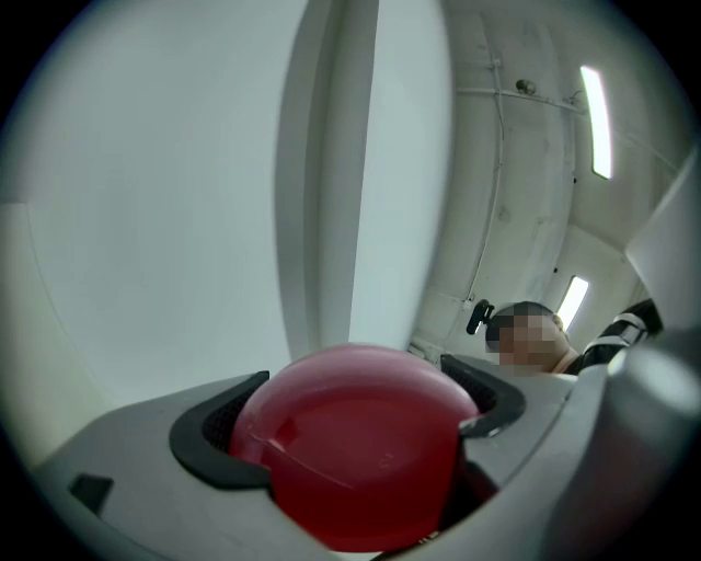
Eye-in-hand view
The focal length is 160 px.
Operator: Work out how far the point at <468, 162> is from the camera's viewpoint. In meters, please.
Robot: Estimated at 1.23 m.
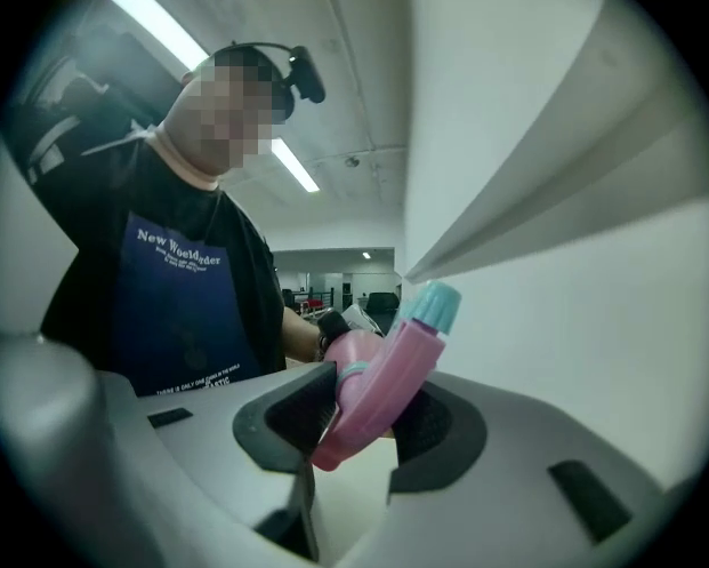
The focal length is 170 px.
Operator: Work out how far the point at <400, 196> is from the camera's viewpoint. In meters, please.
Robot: Estimated at 2.95 m.
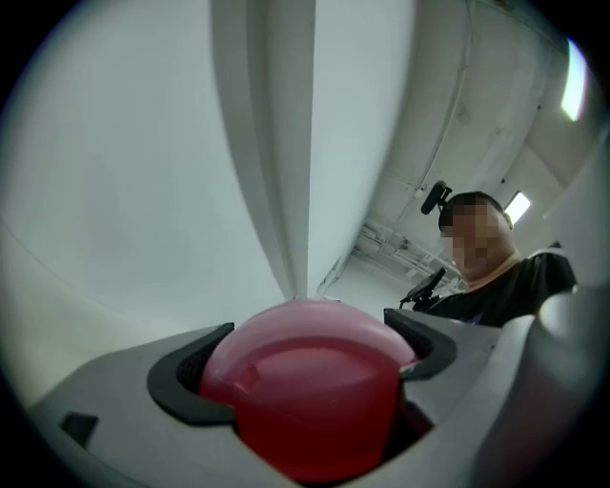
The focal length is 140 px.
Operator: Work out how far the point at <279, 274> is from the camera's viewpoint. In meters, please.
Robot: Estimated at 0.97 m.
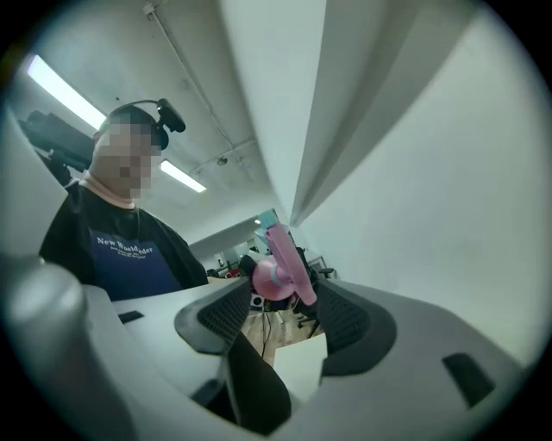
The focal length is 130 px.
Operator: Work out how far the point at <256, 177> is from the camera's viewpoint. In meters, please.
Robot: Estimated at 3.35 m.
